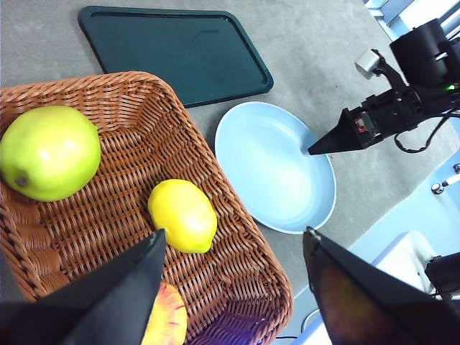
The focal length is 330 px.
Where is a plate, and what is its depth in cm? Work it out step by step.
Location: (302, 208)
Endpoints: (238, 105), (315, 226)
Span in pixels = sqrt((315 - 238)^2 + (226 - 105)^2) = 143 px
Actual span: about 20.1 cm
Depth = focal length * actual span / span in pixels = 330 * 20.1 / 143 = 46.4 cm
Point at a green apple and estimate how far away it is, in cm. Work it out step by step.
Location: (48, 152)
Endpoints: (51, 106), (51, 201)
Span in pixels = 201 - 106 = 95 px
Actual span: about 7.8 cm
Depth = focal length * actual span / span in pixels = 330 * 7.8 / 95 = 27.1 cm
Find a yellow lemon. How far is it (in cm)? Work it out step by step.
Location: (182, 215)
Endpoints: (158, 183), (209, 247)
Span in pixels = sqrt((209 - 158)^2 + (247 - 183)^2) = 82 px
Actual span: about 7.8 cm
Depth = focal length * actual span / span in pixels = 330 * 7.8 / 82 = 31.4 cm
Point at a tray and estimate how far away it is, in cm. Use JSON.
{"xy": [172, 51], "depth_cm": 46.8}
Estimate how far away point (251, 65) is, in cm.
54.5
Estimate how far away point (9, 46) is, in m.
0.36
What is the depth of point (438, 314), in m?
0.06
